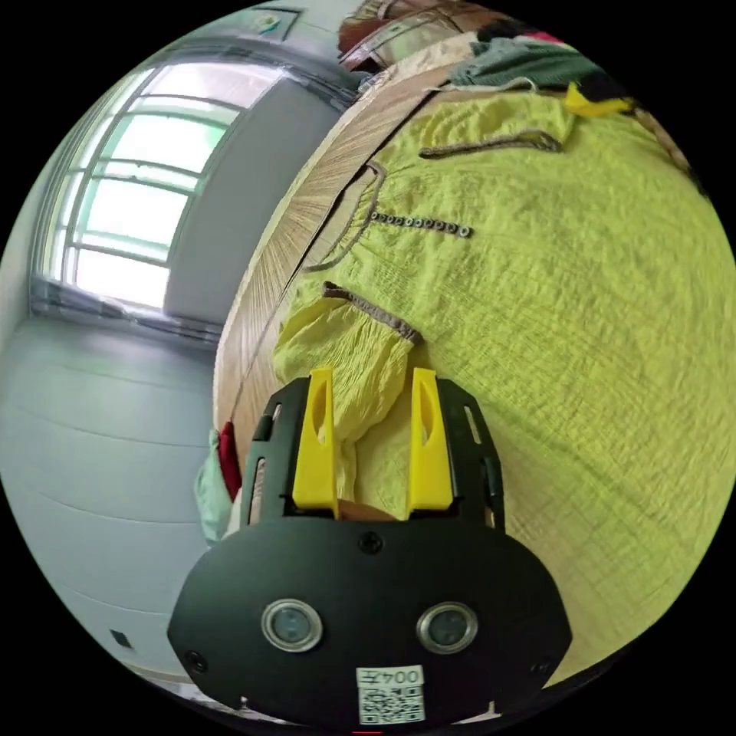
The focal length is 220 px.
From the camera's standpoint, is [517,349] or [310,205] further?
[310,205]

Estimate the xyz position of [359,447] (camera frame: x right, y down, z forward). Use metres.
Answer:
(-0.011, 0.082, 0.240)

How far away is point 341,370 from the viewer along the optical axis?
10.49 inches

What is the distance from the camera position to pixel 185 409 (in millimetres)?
1464

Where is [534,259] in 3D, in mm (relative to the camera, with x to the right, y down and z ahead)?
(138, -96, 135)

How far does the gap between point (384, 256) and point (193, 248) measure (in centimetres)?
221.9

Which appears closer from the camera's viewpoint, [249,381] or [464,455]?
[464,455]

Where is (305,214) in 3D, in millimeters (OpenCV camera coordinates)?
(-202, -505, 557)

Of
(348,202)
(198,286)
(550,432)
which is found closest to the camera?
(550,432)

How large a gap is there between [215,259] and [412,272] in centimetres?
222.5

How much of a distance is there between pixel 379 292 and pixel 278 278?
46.8cm

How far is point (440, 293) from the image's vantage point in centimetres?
20.0

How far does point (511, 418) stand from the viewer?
14.0 cm

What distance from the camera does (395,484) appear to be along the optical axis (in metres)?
0.201

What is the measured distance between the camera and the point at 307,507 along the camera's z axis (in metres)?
0.061

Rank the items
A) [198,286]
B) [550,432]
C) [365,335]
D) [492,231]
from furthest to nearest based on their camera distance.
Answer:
1. [198,286]
2. [365,335]
3. [492,231]
4. [550,432]

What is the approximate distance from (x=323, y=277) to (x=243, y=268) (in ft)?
6.470

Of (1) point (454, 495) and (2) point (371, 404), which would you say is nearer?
(1) point (454, 495)

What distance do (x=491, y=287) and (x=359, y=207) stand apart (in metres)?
0.308

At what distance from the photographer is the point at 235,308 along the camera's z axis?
1.191m

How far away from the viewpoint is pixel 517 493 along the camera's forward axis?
12.5 centimetres

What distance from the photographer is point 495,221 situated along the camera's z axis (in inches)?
6.30

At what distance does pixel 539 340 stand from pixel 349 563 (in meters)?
0.176
